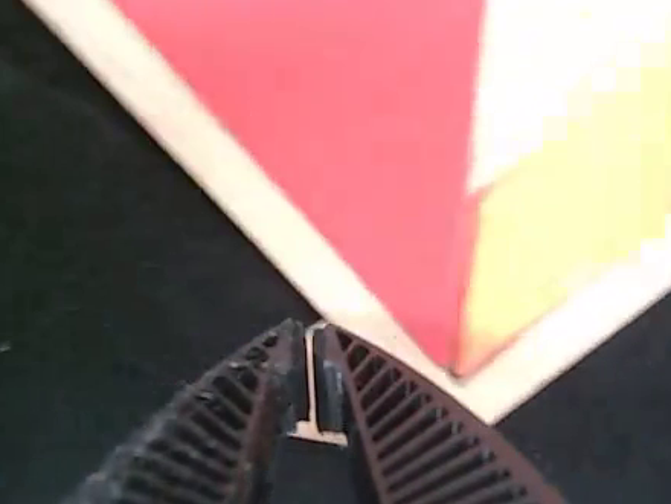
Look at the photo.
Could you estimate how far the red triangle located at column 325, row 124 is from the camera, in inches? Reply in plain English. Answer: The distance between the lens and the red triangle located at column 325, row 124 is 4.8 in.
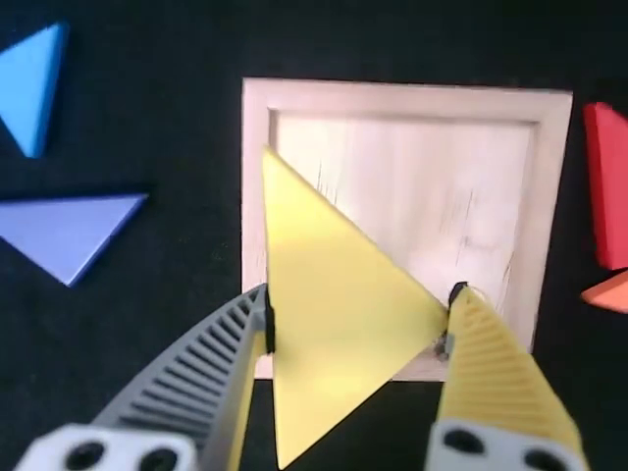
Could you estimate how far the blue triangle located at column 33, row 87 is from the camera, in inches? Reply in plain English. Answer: The distance between the lens and the blue triangle located at column 33, row 87 is 6.0 in.
